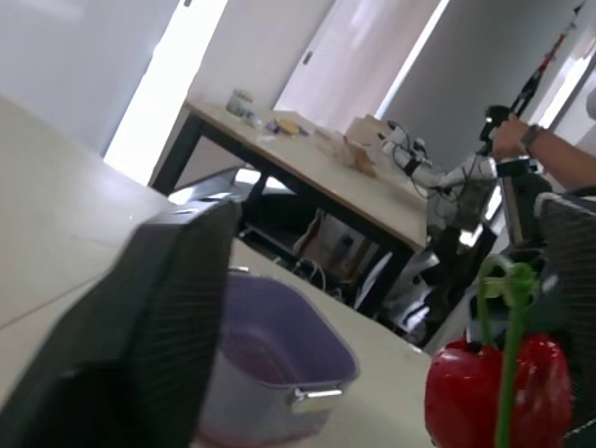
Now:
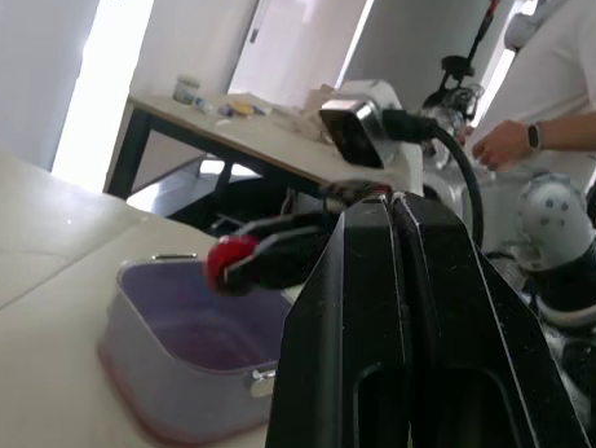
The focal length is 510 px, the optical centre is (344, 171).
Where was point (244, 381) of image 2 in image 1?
[287, 397]
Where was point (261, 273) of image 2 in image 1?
moved
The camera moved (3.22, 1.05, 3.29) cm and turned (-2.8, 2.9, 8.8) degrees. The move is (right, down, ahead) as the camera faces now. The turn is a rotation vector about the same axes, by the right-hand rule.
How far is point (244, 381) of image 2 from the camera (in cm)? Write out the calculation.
Same point in image 1: (287, 397)
Lens distortion: small
Corrected for the turn = (287, 397) rotated by (2.8, -2.9, -8.8) degrees = (295, 377)
Disparity in x = 295 - 244 = 51 px
Pixels from centre = 295 - 344 = -49 px
Depth = (focal length × move right - pixels from centre × move ahead) / disparity = (510 × 3.22 - (-49) × 3.29) / 51 = (1642.2 - (-161.21)) / 51 = 1803.41 / 51 = 35.4 cm
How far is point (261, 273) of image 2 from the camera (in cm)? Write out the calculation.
Same point in image 1: it moved, so can't triangulate
Depth ≈ 23.8 cm
